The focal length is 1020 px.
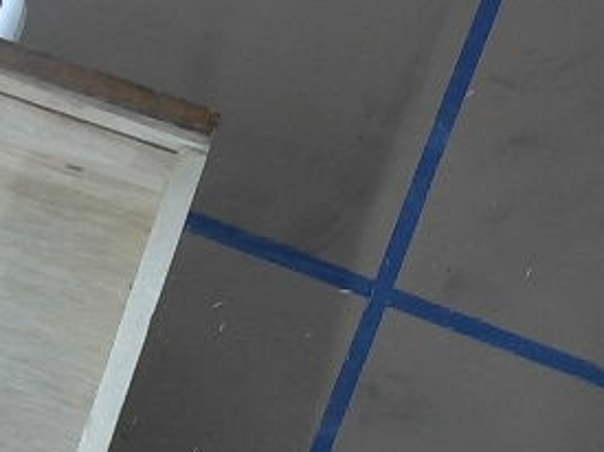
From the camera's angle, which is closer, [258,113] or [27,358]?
[27,358]

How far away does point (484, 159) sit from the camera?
50.5 cm

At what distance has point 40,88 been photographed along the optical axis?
321 millimetres

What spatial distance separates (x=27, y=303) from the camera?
14.37 inches

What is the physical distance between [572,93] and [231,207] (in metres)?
0.178

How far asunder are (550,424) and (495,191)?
11.9 cm

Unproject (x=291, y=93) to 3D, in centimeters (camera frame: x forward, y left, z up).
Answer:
(49.4, 0.5, 6.4)

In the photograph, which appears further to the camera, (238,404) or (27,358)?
(238,404)

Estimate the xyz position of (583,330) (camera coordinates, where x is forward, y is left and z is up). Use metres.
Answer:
(0.511, -0.140, -0.052)

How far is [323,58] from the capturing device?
0.496m

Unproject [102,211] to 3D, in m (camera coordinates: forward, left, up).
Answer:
(0.373, 0.073, 0.005)

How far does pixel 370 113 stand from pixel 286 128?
4.1 centimetres

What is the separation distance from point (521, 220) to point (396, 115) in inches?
3.20

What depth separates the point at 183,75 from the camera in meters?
0.489

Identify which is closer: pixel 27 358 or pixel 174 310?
pixel 27 358

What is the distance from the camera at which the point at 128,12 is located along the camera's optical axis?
0.486m

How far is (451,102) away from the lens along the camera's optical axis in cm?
50.4

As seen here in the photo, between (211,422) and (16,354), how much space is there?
0.486 feet

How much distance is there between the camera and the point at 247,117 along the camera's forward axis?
19.37 inches

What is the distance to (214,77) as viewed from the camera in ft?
1.608

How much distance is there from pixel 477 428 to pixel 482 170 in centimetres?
12.8
